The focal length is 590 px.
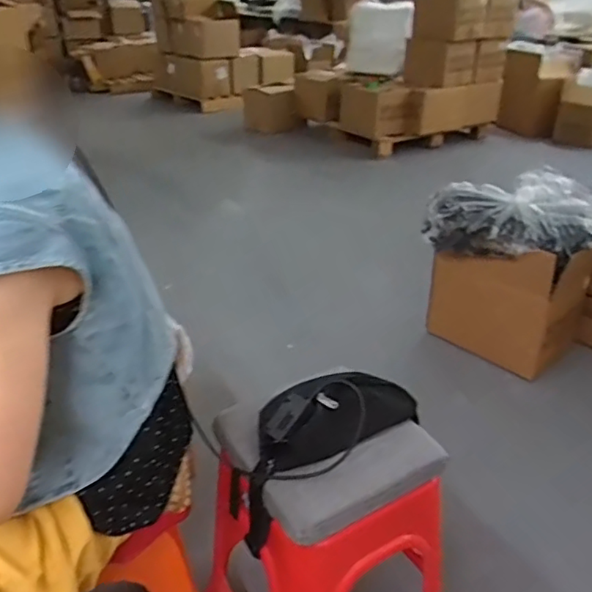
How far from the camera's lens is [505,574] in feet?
4.521

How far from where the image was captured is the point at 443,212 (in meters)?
1.978

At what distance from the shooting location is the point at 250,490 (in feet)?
2.959

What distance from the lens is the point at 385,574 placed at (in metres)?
1.296

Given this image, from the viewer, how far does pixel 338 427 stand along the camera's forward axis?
89.8 cm

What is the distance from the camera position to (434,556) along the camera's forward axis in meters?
1.032

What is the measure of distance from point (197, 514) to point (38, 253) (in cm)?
94.0

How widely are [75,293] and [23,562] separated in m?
0.307

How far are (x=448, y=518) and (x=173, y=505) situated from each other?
2.578 feet

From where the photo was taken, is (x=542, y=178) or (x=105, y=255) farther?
(x=542, y=178)

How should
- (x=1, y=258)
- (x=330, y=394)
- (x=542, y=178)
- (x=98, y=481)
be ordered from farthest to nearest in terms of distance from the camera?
1. (x=542, y=178)
2. (x=330, y=394)
3. (x=98, y=481)
4. (x=1, y=258)

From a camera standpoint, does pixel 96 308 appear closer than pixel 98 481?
Yes

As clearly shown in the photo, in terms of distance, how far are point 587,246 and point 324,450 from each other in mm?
1344

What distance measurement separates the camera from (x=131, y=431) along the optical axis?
0.706 m

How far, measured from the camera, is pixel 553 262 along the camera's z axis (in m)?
1.838

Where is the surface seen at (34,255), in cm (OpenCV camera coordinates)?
(-24.6, -3.8, 55.1)

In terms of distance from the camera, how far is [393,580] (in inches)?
50.59

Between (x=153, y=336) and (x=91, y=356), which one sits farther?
(x=153, y=336)

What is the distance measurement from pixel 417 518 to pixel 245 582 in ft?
1.505

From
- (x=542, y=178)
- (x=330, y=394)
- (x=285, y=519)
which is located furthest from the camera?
(x=542, y=178)

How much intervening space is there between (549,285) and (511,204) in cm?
29.0

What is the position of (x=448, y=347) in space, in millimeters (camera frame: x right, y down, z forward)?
(593, 201, 2279)

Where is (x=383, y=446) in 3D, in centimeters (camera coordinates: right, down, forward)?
(13.3, 22.9, 89.4)
